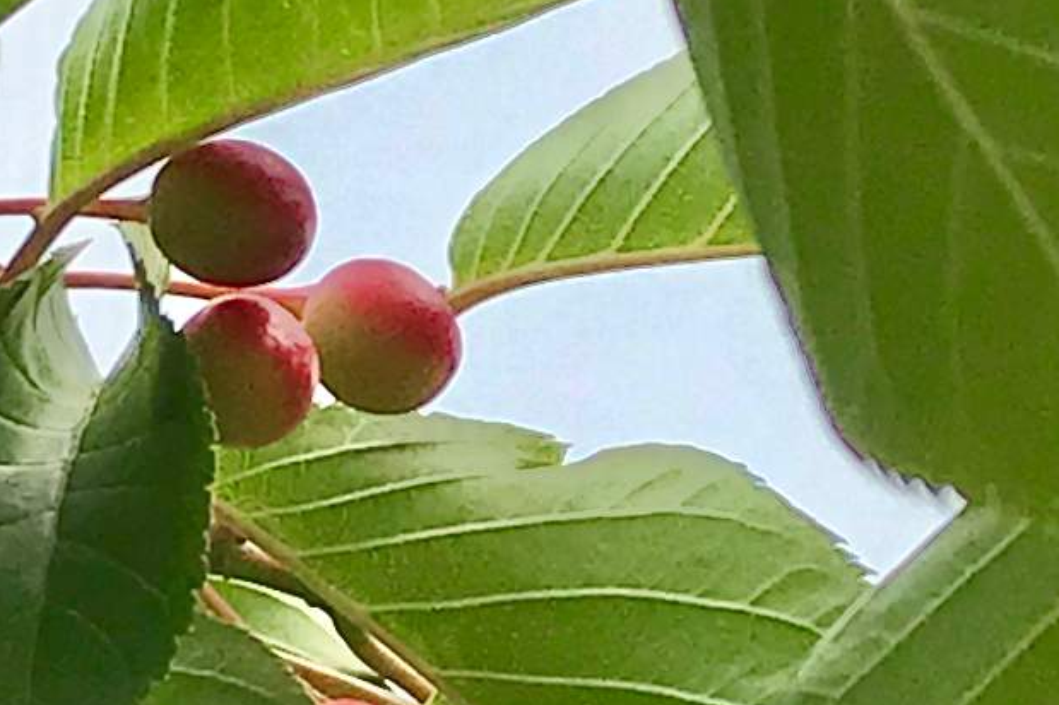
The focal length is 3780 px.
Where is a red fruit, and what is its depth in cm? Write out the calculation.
Pixel: (382, 336)
Endpoints: (329, 272), (433, 396)
Apparent size = sqrt((433 - 329)^2 + (396 - 272)^2) = 162 px
Actual size: about 1.2 cm
Distance from the camera = focal length * actual size / apparent size = 3780 * 1.2 / 162 = 28.0 cm
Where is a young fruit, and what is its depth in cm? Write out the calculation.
Pixel: (233, 213)
Endpoints: (151, 195), (313, 230)
Apparent size = sqrt((313 - 151)^2 + (230 - 195)^2) = 166 px
Actual size: about 1.2 cm
Distance from the camera = focal length * actual size / apparent size = 3780 * 1.2 / 166 = 27.3 cm
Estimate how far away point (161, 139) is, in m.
0.274
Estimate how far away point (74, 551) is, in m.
0.223
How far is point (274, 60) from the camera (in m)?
0.269
